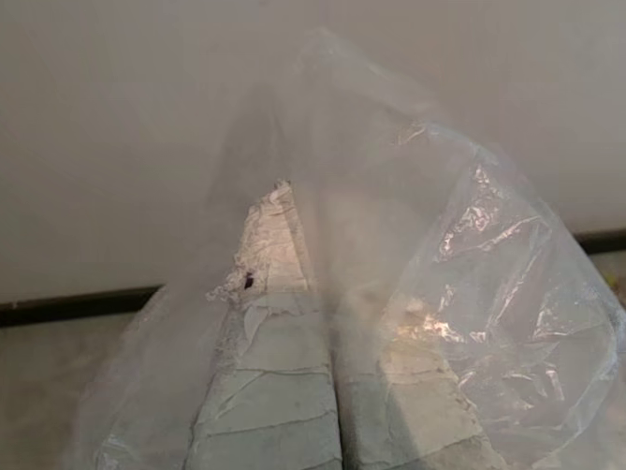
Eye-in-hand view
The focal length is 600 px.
Input: i need the depth for the point at (534, 148)
Output: 77.3 cm
Input: Quick one: how much further out is the point at (185, 227) than the point at (182, 78)?
Output: 17.3 cm
Input: In this image, is the point at (622, 3) over 89 cm away from the camera? Write 1 for yes and 0 for no.
Output: 0
Input: How far back from the lens is the point at (552, 183)?
Output: 83.8 cm
Input: From the camera's point of view, is the point at (177, 95) or the point at (41, 357) farther away?
Output: the point at (41, 357)
Input: Please compute the straight-line distance between the point at (177, 95) and the point at (534, 148).
Output: 44.4 cm
